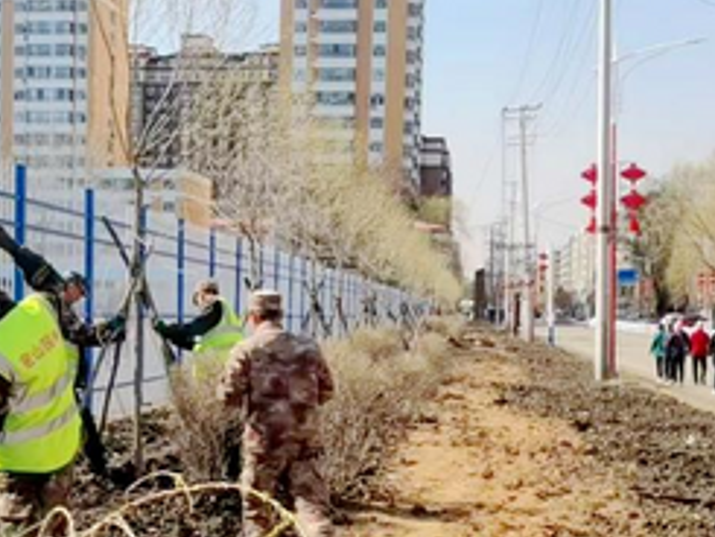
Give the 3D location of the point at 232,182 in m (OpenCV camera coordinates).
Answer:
(-2.22, -1.49, 24.65)

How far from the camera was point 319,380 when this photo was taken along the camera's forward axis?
7.93 meters

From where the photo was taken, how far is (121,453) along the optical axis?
1182 cm

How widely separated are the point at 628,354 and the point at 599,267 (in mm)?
25819

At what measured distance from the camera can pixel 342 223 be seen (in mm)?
36455

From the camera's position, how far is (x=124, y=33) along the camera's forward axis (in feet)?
49.8

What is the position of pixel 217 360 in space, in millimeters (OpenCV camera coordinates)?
(-1301, 852, 12846)

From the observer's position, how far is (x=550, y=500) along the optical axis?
10.9 meters

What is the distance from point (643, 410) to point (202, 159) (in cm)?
824

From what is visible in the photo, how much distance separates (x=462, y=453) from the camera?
550 inches

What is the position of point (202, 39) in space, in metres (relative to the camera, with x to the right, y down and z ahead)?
(-1.87, -2.72, 16.96)

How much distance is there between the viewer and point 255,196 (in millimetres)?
24913

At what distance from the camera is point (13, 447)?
219 inches

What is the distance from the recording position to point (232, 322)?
11.5 meters

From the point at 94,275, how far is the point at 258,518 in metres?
6.60

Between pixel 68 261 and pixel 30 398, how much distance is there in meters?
8.13

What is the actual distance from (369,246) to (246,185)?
1778 cm

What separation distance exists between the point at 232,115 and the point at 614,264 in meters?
10.7
